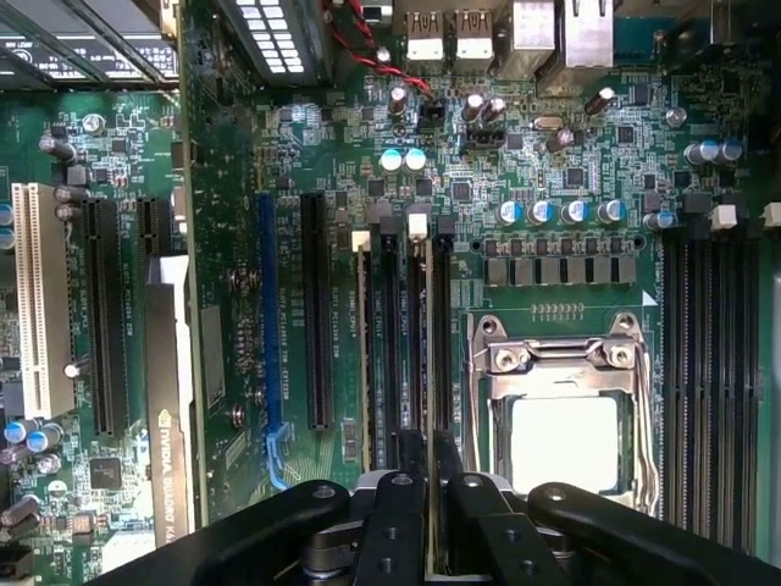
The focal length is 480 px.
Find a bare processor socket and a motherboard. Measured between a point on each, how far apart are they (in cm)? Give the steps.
Bare processor socket: at (565, 443), depth ≈ 18.9 cm
Motherboard: at (549, 148), depth ≈ 18.9 cm
Gap across the image ≈ 11.7 cm
Depth gap = 18.9 - 18.9 = 0.0 cm
Distance = √(gap across the image² + depth gap²) = √(11.7² + 0.0²) = 11.7 cm
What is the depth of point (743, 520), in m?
0.198
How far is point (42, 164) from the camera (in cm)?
18.3
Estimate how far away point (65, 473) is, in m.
0.189
